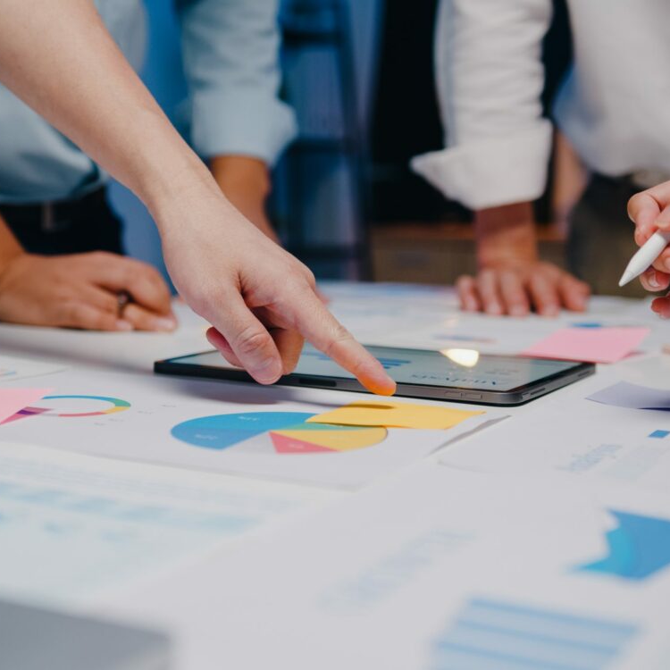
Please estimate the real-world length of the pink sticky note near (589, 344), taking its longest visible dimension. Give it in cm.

A ruler laid along the pink sticky note near (589, 344) would read about 8.2 cm.

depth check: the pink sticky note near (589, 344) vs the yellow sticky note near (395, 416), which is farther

Of the pink sticky note near (589, 344) and the yellow sticky note near (395, 416), the one farther from the camera is the pink sticky note.

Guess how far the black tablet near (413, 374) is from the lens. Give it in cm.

From where the picture was taken, the black tablet near (413, 374) is about 76.3 cm away.

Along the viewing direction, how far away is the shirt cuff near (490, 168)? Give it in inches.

The depth of the shirt cuff near (490, 168) is 46.8 in.

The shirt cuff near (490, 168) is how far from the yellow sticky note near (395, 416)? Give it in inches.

The distance of the yellow sticky note near (395, 416) from the shirt cuff near (490, 168) is about 21.6 in.

